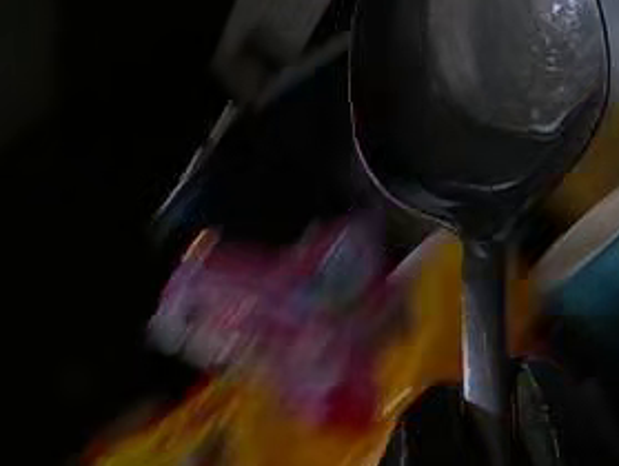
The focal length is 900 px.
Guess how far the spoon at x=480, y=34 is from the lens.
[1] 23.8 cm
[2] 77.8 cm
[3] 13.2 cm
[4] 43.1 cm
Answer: 3
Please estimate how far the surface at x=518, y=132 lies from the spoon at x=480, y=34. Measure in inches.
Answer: 0.6 in
